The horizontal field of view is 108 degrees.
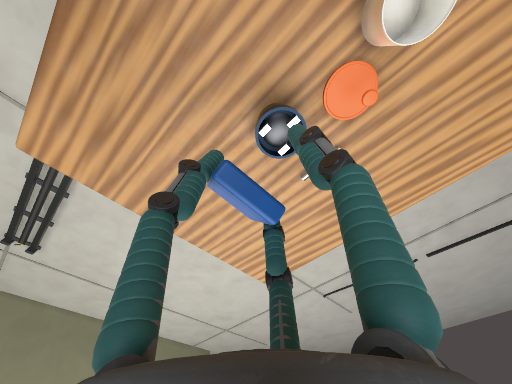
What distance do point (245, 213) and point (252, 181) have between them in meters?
0.05

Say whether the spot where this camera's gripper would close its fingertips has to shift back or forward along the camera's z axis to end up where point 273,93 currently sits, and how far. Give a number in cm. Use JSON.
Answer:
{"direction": "forward", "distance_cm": 27.9}

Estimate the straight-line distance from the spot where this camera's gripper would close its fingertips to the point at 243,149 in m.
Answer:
0.37

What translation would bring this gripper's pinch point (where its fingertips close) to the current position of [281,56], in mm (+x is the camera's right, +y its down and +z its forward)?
(52, -277, 240)

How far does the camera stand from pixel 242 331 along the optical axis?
126.81 inches

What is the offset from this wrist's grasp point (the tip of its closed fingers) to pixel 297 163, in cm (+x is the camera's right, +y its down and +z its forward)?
(11.9, -6.7, 38.3)

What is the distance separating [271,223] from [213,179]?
52 mm

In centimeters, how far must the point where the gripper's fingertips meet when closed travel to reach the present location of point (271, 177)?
41.2

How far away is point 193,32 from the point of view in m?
0.38

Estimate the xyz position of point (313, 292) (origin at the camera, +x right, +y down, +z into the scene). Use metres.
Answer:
(0.780, 1.364, 2.537)

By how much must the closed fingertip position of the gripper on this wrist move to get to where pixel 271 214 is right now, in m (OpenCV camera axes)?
(0.008, 0.034, -0.030)

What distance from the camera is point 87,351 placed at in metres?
2.60

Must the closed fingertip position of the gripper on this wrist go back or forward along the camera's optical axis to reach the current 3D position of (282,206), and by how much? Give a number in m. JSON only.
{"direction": "back", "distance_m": 0.026}

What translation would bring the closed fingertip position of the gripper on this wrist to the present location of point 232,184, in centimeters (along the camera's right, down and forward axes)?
(-1.9, 1.2, -3.7)

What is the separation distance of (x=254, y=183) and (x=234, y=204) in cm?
4.2

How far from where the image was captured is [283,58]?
1.338 ft

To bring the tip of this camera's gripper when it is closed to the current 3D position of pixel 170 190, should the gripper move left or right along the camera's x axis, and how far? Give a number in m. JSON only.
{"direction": "left", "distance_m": 0.052}

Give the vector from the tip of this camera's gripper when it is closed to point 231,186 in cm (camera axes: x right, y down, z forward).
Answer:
(-2.0, 1.3, -3.8)

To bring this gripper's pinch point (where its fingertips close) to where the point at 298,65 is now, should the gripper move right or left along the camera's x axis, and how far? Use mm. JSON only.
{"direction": "right", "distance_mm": 92}

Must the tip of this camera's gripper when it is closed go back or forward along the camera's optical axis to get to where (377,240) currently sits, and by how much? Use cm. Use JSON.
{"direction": "back", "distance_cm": 11.5}
